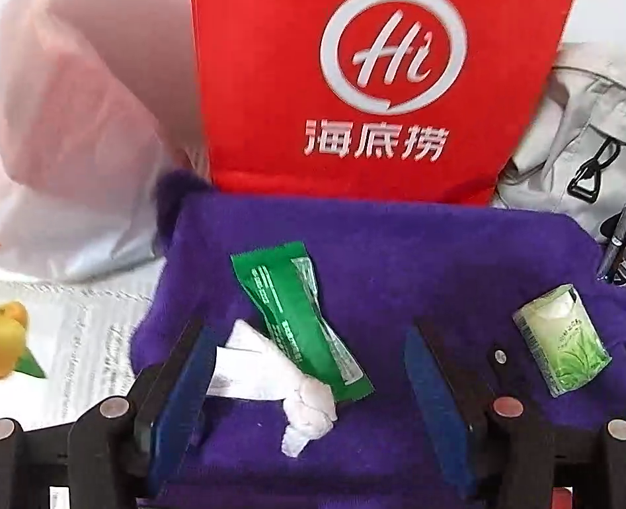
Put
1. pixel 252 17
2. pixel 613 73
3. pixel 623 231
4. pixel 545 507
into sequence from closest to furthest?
pixel 545 507
pixel 252 17
pixel 613 73
pixel 623 231

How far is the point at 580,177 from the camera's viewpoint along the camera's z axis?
293mm

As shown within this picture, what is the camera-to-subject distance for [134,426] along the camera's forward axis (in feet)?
0.238

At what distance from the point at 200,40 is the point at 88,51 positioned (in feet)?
0.233

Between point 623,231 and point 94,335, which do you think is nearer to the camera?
point 94,335

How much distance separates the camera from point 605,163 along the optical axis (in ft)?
0.920

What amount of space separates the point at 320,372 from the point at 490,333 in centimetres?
13.1

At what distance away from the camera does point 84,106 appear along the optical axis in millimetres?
187

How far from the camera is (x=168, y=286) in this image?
0.243 m

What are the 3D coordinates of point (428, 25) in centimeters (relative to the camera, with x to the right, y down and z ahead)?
(6.4, -12.4, 19.1)

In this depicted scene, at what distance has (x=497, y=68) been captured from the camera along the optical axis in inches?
8.40

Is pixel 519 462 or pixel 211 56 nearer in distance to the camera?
pixel 519 462

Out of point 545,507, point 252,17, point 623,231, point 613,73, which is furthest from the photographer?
point 623,231

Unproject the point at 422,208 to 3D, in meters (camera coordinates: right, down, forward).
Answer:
(0.083, -0.034, 0.300)

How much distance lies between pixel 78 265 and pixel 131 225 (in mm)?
47

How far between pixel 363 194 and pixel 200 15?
0.170 metres

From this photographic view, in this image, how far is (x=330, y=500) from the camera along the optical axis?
180 millimetres

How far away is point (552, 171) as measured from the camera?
307mm

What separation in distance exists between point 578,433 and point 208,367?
96 millimetres

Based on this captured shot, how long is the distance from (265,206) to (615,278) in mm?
310

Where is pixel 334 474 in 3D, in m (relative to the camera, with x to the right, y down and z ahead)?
(0.013, 0.128, 0.212)

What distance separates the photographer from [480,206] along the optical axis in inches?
12.43

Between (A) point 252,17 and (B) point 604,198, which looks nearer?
(A) point 252,17
